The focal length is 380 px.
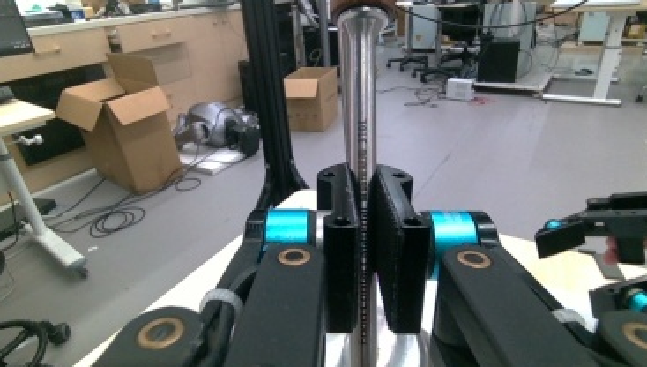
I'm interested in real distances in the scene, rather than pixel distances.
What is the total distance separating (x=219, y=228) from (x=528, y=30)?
316.0 cm

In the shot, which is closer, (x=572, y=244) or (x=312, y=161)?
(x=572, y=244)

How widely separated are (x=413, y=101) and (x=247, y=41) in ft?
7.567

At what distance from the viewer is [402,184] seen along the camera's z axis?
94mm

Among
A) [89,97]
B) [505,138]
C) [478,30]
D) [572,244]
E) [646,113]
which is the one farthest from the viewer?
[478,30]

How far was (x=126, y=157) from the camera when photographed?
1.898 meters

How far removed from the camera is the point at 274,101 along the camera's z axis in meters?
1.288

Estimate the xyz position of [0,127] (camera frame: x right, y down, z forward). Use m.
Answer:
(-0.953, -0.164, 1.112)

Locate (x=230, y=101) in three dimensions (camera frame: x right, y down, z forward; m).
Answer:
(-0.767, -0.673, 3.121)

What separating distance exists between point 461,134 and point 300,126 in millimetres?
1088

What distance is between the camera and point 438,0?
343.6 cm

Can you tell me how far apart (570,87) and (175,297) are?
3.770 meters

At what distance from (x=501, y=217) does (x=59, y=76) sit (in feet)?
8.099

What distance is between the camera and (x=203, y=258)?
152.9 centimetres

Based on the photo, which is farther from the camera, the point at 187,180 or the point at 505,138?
the point at 505,138

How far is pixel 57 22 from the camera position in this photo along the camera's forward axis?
2.213 metres

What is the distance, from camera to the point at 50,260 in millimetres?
1579

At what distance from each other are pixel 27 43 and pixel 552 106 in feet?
10.677

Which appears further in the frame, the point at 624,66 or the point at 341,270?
the point at 624,66

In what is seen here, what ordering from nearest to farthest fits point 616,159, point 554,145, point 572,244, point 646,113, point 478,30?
point 572,244 → point 616,159 → point 554,145 → point 646,113 → point 478,30

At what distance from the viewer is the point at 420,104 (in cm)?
316.9

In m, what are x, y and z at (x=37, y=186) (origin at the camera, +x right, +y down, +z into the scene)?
(-1.610, 0.015, 2.130)

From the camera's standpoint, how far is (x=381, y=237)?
0.289 feet
